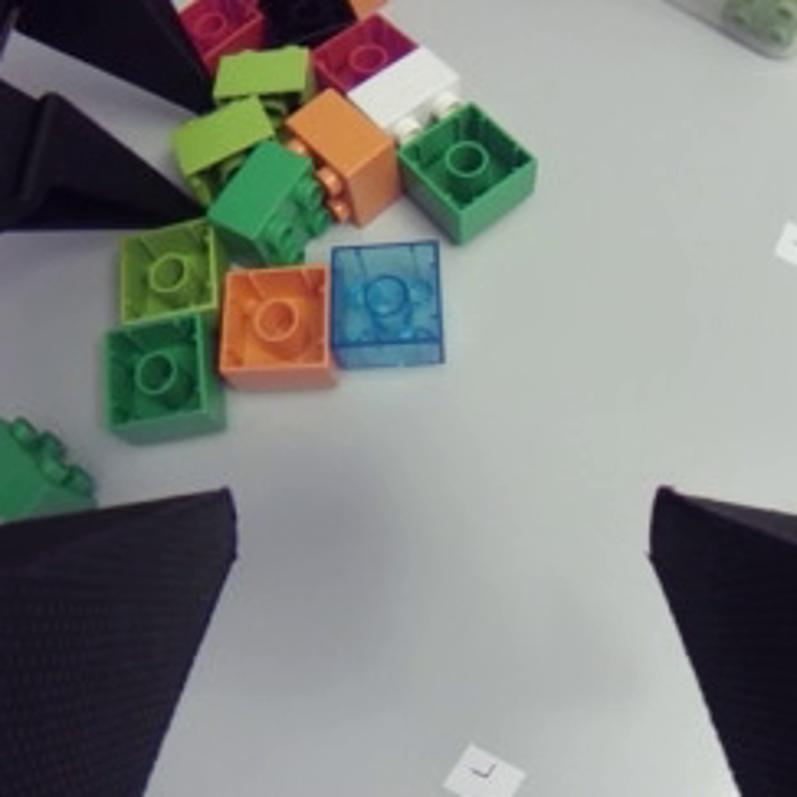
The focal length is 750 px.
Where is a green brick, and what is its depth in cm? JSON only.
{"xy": [470, 172], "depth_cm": 23.7}
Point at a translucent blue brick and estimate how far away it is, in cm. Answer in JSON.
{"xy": [391, 319], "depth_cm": 21.0}
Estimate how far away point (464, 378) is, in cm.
22.2
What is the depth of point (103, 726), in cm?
6.5
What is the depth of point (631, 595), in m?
0.195
